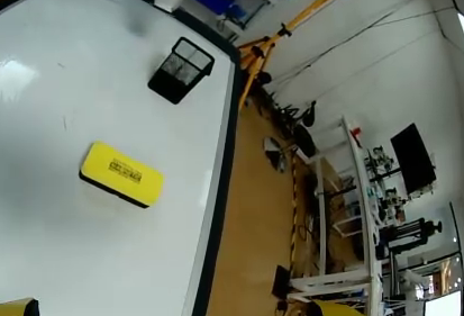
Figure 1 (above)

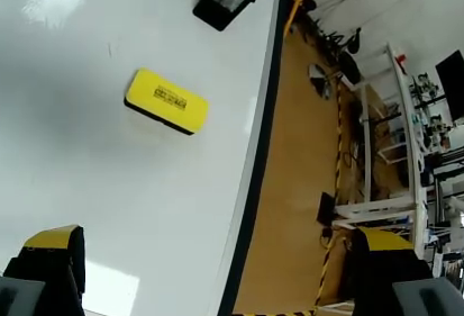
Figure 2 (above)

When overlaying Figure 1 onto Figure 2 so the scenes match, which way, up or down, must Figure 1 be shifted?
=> up
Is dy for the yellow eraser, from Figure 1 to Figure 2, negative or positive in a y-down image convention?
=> negative
